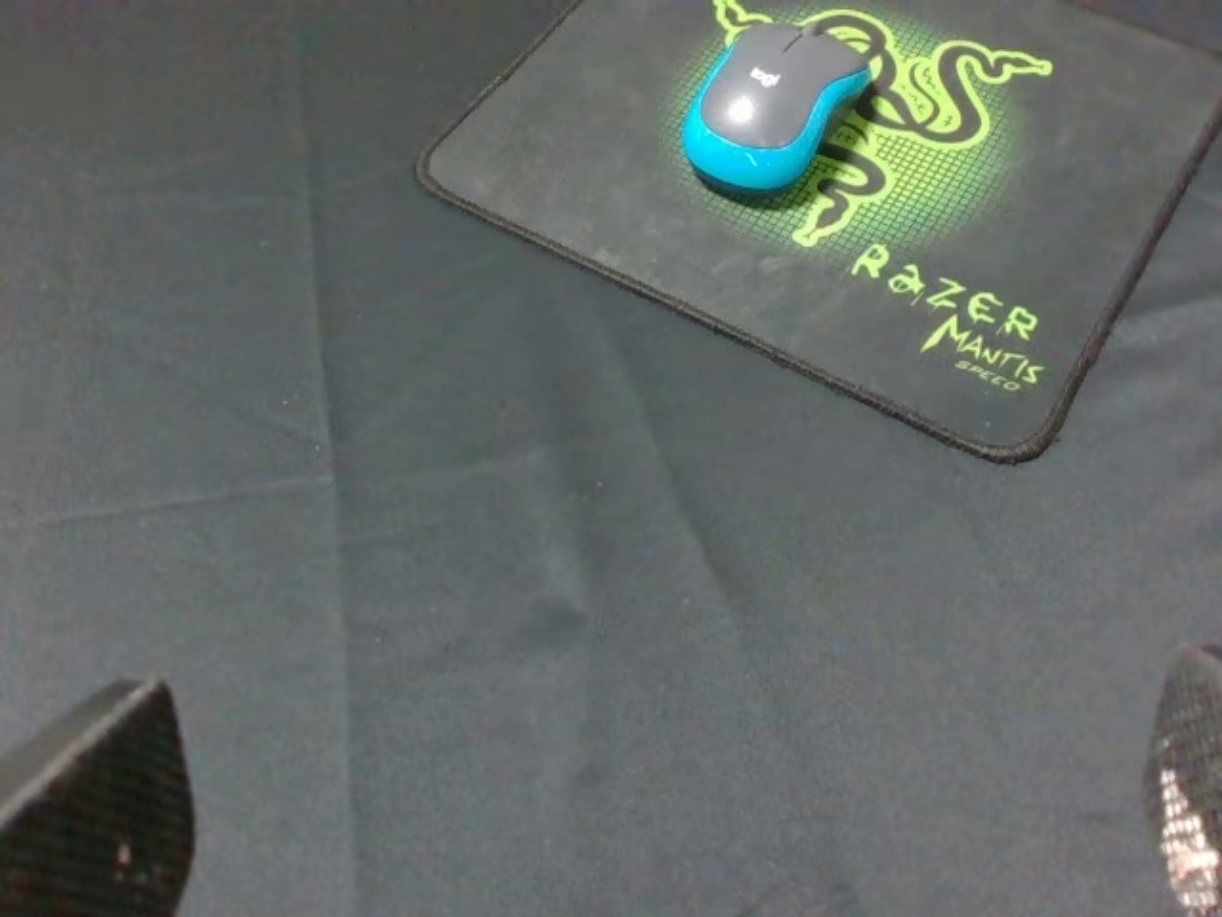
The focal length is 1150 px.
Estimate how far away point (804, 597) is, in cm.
37.2
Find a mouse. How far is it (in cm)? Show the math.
Pixel: (774, 90)
Opposite edges: (712, 66), (820, 145)
Size in pixels = √((820 - 712)² + (145 - 66)²) = 134 px
Actual size ≈ 5.2 cm
Distance from the camera = focal length × actual size / size in pixels = 1150 × 5.2 / 134 = 44.6 cm
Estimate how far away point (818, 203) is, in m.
0.462
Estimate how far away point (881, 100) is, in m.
0.493
